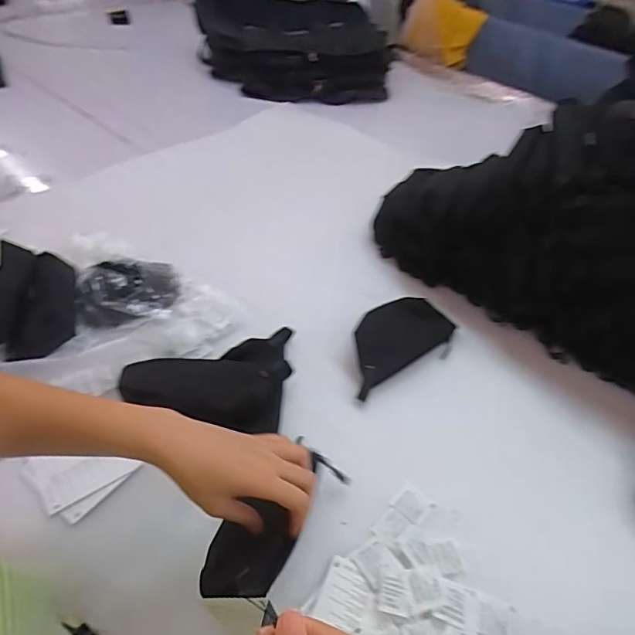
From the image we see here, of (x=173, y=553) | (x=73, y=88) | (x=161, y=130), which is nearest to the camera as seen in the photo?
(x=173, y=553)

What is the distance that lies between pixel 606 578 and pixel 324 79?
138.1 cm

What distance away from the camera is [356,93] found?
1.435 meters

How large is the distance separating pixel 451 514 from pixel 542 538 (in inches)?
3.96

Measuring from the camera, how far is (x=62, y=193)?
3.858 ft

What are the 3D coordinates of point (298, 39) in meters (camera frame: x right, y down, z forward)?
(-0.058, -0.844, 1.428)

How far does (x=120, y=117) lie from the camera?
119.6 cm

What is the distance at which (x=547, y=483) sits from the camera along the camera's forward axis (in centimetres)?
56.9

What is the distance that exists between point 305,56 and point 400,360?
3.479ft

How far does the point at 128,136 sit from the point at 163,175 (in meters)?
0.150

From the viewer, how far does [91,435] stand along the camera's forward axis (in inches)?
15.45

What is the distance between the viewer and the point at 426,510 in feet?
1.774

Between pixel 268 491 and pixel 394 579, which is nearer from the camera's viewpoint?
pixel 268 491

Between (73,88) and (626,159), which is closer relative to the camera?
(626,159)

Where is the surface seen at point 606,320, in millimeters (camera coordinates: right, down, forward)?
(418, 5, 679)

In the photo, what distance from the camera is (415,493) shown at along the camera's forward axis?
0.555 metres

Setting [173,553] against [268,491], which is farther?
[173,553]

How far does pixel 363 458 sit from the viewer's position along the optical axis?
0.584m

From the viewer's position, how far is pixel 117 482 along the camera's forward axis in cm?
52.9

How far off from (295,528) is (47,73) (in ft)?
4.809

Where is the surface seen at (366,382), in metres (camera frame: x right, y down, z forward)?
(0.068, 0.090, 0.651)

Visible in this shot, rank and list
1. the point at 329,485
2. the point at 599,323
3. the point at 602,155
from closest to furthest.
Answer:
the point at 329,485, the point at 602,155, the point at 599,323

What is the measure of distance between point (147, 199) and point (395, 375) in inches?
31.28
